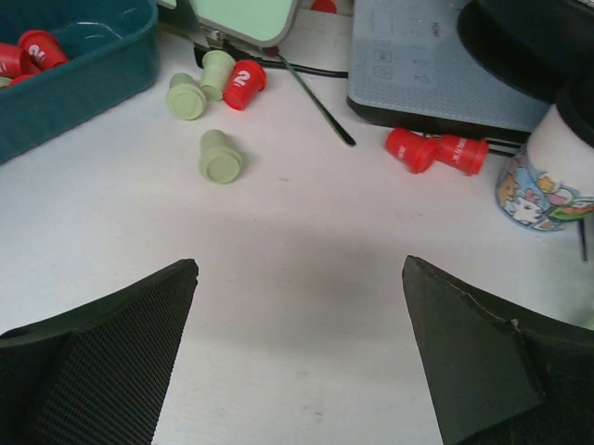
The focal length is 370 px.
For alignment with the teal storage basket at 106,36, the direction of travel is left.
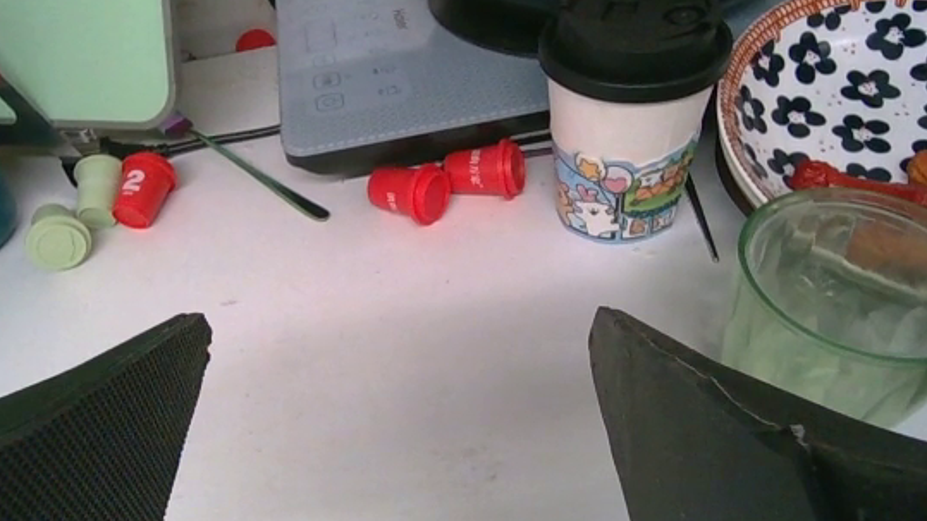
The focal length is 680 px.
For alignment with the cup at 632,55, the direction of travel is right.
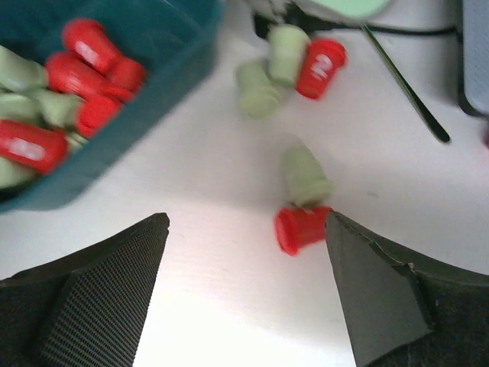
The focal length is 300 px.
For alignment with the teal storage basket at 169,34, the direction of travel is left.
